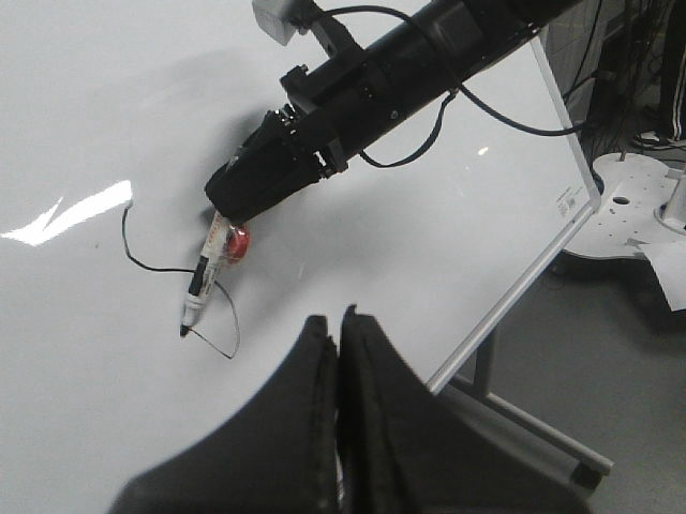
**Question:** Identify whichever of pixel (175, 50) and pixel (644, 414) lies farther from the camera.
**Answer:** pixel (644, 414)

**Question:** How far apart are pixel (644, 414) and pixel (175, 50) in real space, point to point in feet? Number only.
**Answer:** 4.3

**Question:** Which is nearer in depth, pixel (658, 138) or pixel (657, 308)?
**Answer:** pixel (657, 308)

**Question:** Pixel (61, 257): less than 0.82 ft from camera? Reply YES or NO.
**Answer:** NO

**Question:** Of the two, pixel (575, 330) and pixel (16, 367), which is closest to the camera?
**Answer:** pixel (16, 367)

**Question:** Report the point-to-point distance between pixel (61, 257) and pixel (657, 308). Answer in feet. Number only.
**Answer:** 5.3

